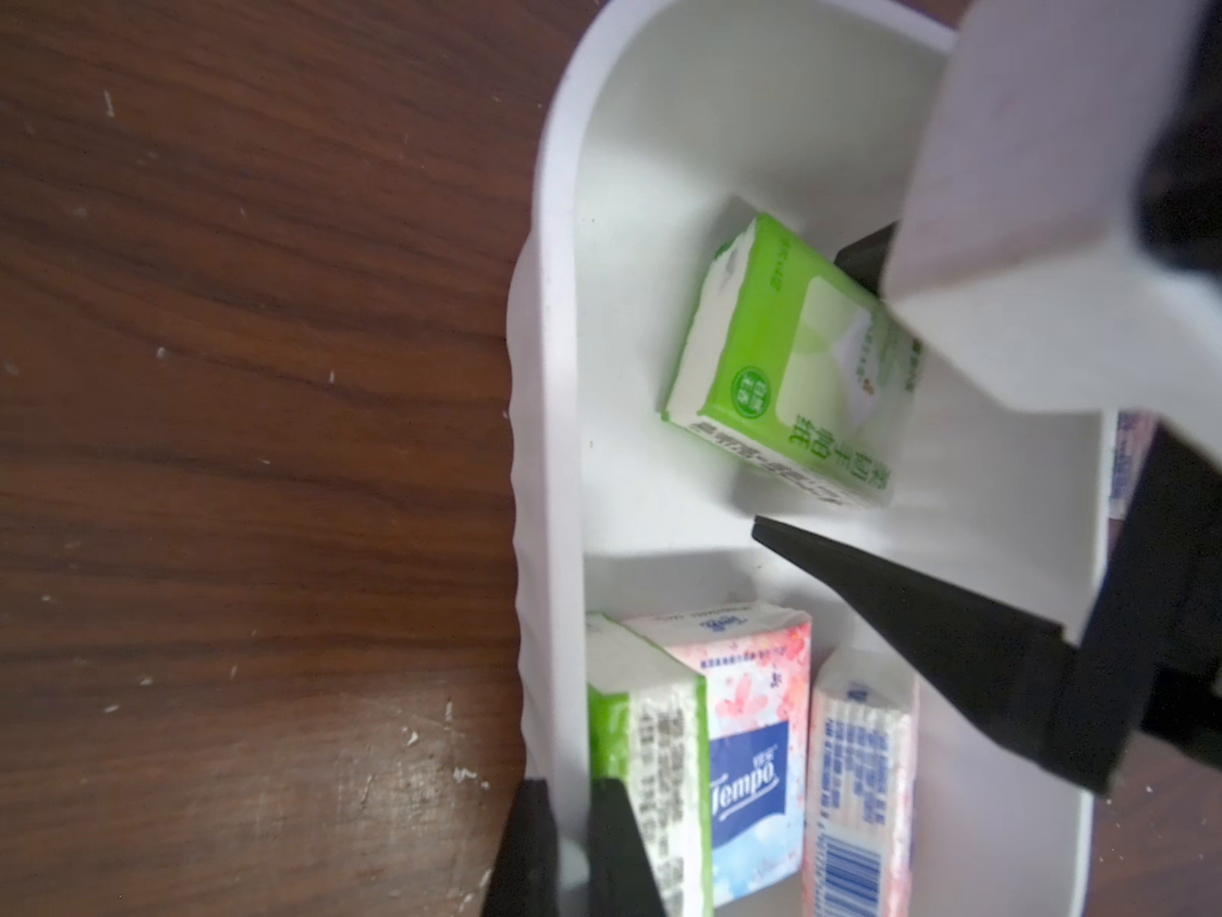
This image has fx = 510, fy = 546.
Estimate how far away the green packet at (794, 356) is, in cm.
14.7
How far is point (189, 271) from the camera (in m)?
0.11
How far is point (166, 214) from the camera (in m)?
0.11
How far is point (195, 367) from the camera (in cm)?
11.1
